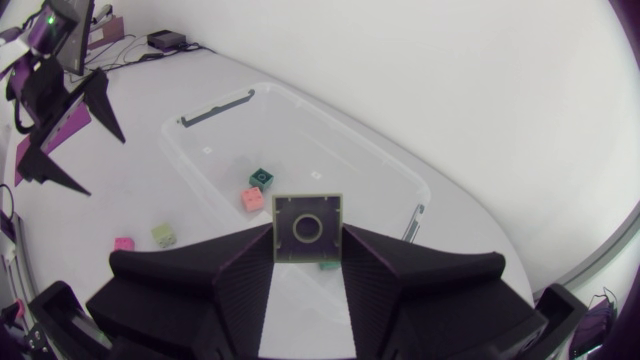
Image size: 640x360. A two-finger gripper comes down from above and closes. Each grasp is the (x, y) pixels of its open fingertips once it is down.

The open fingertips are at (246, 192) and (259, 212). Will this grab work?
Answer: No

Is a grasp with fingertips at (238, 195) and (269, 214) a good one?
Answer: No

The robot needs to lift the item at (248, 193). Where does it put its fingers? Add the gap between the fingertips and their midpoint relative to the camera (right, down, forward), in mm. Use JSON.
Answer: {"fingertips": [[235, 204], [269, 199]], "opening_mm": 61, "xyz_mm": [-99, 57, 376]}

